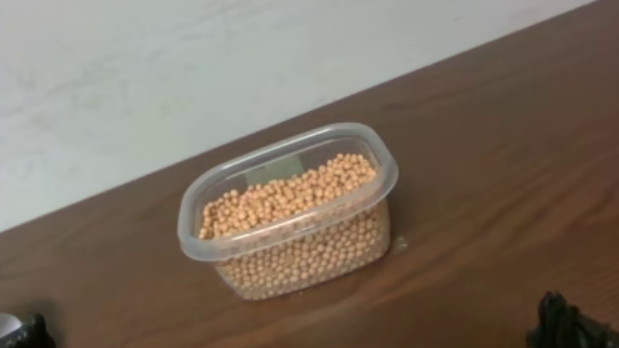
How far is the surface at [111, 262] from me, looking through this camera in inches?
18.4

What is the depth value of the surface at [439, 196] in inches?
15.7

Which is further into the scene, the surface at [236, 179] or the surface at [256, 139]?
surface at [256, 139]

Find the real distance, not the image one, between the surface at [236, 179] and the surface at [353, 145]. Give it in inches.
4.0

